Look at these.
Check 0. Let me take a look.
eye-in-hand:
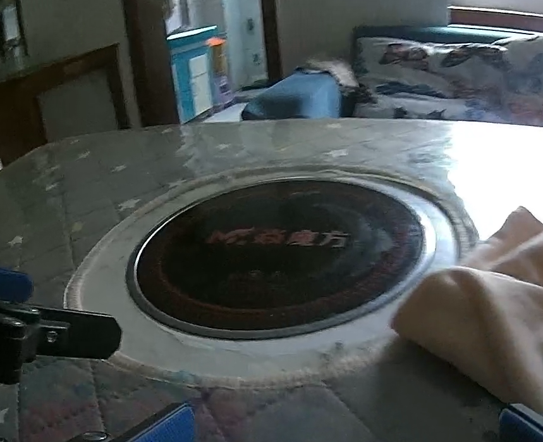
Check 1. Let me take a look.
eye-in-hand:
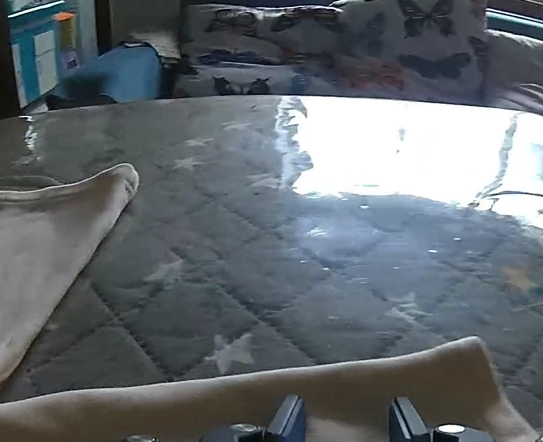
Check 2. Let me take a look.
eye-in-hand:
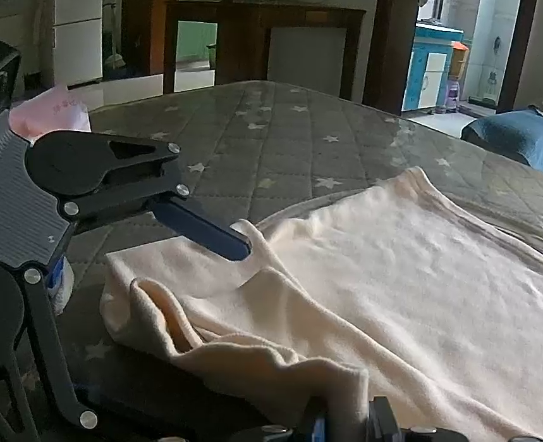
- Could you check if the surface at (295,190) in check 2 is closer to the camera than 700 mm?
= Yes.
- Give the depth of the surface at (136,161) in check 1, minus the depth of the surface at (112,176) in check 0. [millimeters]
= -183
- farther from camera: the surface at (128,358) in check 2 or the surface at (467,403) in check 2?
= surface at (128,358) in check 2
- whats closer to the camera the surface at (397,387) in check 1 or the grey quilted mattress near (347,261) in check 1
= surface at (397,387) in check 1
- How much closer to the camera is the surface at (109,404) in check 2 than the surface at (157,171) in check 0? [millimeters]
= 346
